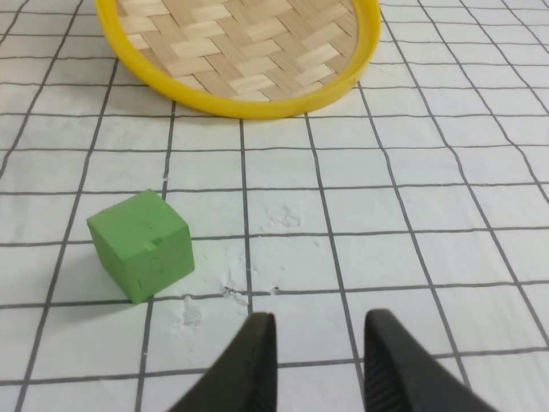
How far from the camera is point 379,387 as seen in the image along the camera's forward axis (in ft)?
0.325

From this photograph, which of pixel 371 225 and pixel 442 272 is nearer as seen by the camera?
pixel 442 272

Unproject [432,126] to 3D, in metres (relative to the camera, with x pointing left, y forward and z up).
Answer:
(-0.113, 0.366, 0.056)

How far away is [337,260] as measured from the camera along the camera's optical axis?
0.273 m

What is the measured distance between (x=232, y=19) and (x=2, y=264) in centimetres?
25.4

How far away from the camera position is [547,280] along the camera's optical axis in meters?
0.265

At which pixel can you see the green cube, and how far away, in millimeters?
(140, 245), 231 millimeters

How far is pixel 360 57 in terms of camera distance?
0.380 meters

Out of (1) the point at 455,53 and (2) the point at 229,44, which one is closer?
(2) the point at 229,44

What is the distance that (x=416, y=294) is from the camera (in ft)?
0.845

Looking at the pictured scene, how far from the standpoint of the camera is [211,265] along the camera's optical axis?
10.57 inches

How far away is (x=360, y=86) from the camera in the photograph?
1.324 feet

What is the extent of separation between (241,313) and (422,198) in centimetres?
13.5

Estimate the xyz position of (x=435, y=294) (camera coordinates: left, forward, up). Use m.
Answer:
(-0.081, 0.258, -0.045)

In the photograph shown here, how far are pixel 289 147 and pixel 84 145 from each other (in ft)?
0.430

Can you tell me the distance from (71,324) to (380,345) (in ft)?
0.606

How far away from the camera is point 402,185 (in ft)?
1.047

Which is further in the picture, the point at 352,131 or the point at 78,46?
the point at 78,46
